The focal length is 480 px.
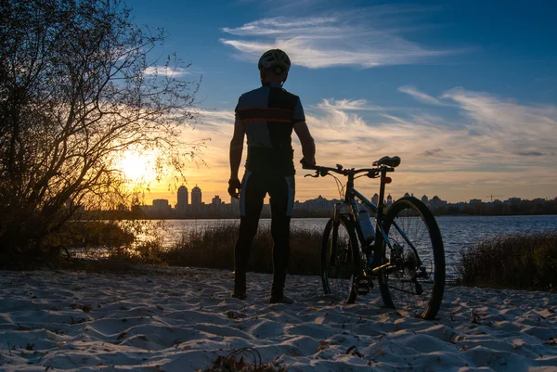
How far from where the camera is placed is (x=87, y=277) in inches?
263

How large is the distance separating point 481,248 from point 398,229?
36.5 ft

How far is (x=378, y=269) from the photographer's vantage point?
4.41 meters

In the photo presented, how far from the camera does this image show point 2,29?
7375mm

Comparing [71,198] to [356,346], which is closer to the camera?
[356,346]

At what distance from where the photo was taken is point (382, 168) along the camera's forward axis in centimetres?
464

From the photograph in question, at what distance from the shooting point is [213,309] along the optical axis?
166 inches

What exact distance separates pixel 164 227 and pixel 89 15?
166 inches

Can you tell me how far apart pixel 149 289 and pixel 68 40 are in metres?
4.74

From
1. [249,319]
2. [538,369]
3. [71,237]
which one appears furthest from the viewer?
[71,237]

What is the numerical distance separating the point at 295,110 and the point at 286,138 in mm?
295

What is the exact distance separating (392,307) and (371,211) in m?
0.95

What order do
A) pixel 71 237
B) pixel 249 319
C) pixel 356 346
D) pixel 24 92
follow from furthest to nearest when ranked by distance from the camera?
1. pixel 71 237
2. pixel 24 92
3. pixel 249 319
4. pixel 356 346

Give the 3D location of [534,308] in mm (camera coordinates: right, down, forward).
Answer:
(2922, 1400, 5504)

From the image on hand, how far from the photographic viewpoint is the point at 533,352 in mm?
2928

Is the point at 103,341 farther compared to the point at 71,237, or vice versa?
the point at 71,237

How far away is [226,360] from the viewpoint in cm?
234

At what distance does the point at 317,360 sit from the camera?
8.59 feet

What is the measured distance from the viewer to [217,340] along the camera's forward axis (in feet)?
9.73

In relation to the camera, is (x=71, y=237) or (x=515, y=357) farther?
(x=71, y=237)

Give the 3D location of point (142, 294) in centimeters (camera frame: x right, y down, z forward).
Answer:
(-145, 116, 513)

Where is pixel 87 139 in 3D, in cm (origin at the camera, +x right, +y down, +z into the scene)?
(-331, -81, 837)

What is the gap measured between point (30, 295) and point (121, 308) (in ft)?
4.00
